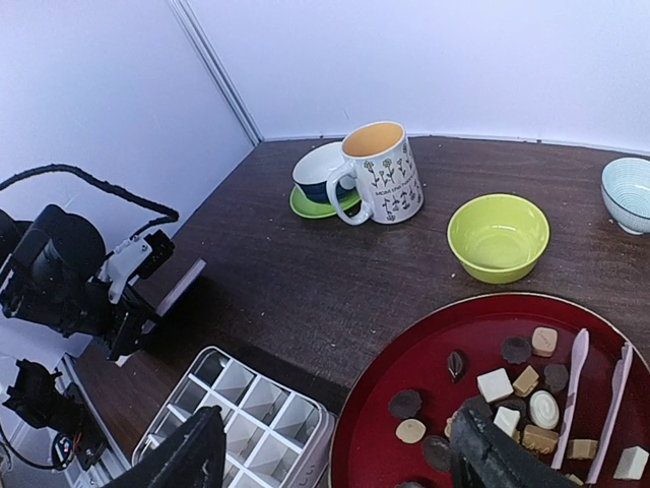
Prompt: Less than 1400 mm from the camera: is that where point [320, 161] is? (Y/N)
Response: Y

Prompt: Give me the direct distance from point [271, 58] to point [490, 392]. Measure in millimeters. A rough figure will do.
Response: 731 mm

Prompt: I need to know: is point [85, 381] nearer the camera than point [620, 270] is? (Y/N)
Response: N

